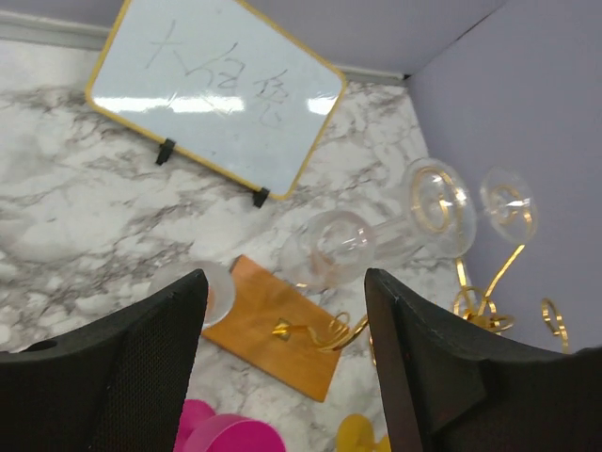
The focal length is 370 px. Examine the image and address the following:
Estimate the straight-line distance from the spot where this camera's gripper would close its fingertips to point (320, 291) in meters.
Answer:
0.45

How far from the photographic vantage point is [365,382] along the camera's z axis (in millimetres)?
595

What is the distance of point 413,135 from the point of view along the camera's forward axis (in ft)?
2.77

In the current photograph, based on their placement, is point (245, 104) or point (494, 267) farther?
point (494, 267)

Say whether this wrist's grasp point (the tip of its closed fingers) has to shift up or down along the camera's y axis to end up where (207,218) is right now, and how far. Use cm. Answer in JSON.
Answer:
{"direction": "up", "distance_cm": 3.5}

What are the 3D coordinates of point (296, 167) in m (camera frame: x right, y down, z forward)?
(-0.012, -0.097, 0.560)

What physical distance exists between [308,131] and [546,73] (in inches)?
19.19

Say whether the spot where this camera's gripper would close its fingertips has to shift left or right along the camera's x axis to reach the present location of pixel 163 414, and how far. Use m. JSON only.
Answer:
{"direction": "left", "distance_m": 0.032}

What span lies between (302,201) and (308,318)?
0.20 m

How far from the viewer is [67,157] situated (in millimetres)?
442

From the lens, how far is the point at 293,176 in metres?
0.56

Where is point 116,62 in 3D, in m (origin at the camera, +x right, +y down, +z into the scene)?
(-0.228, -0.204, 0.442)

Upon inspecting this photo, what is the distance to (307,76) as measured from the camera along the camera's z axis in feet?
1.73

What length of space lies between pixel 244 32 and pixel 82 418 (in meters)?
0.51

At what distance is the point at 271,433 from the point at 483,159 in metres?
0.72

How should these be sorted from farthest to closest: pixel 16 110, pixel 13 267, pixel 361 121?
pixel 361 121, pixel 16 110, pixel 13 267

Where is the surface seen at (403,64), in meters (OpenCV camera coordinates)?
(0.229, -0.386, 0.852)

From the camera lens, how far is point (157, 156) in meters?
0.50

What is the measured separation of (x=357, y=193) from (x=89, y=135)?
17.43 inches

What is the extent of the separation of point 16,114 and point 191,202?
221 millimetres

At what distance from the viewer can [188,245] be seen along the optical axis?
1.626 ft

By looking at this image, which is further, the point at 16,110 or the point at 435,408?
the point at 16,110

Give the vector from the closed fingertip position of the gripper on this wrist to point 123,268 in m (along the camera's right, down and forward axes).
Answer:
(-0.212, 0.027, 0.296)

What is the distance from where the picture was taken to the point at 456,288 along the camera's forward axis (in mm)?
786

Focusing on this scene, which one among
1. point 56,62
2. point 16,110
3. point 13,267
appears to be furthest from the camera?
point 56,62

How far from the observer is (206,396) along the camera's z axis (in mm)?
459

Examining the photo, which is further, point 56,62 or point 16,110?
point 56,62
